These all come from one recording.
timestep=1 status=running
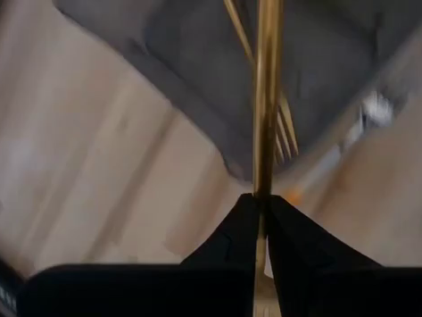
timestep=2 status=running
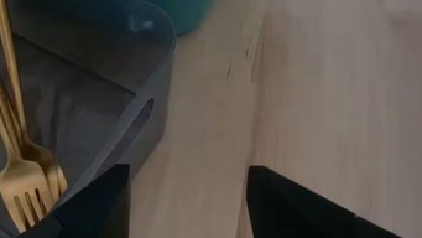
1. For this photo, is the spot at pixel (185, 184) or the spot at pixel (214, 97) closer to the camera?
The spot at pixel (185, 184).
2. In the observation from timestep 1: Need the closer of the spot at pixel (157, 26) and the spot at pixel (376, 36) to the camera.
The spot at pixel (376, 36).
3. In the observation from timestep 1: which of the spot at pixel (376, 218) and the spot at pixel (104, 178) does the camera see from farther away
The spot at pixel (104, 178).
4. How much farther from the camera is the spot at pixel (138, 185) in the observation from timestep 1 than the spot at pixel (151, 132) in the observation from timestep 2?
3.8 cm.
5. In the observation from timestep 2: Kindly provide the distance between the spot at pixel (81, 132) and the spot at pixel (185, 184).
About 7.5 cm.
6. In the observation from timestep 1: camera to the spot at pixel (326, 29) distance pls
About 20.9 cm.
